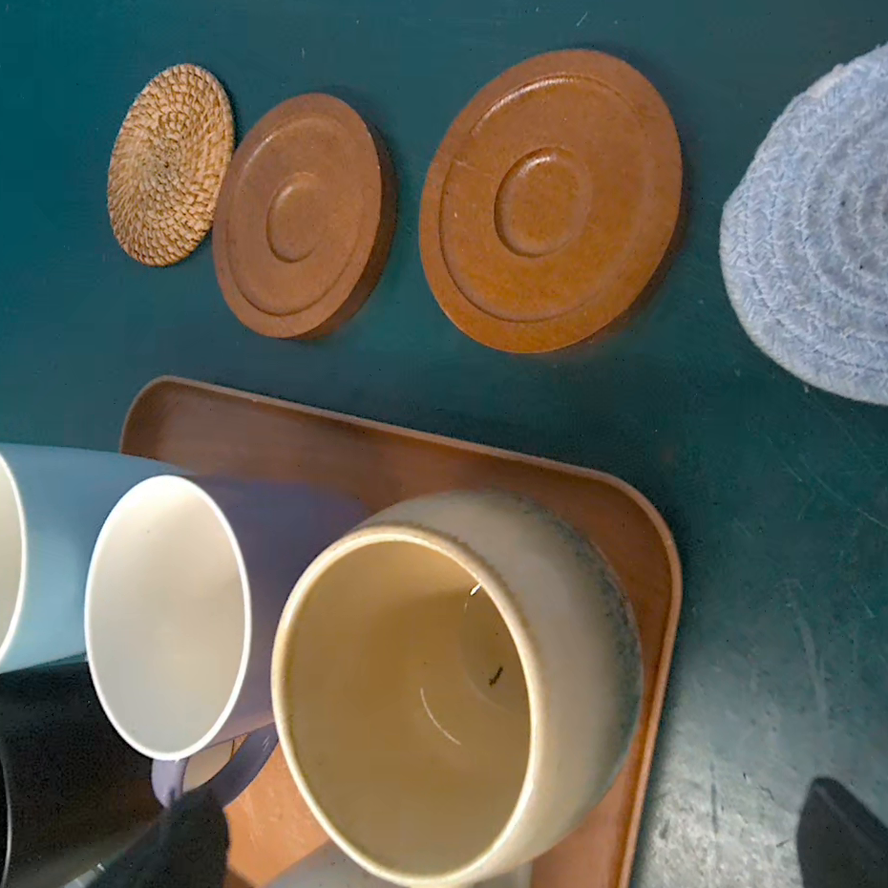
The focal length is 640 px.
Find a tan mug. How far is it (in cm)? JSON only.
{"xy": [418, 699], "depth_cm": 22.1}
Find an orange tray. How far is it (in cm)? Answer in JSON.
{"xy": [208, 429], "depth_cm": 33.6}
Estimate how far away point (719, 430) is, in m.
0.222
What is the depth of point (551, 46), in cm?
26.0
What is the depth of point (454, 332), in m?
0.273
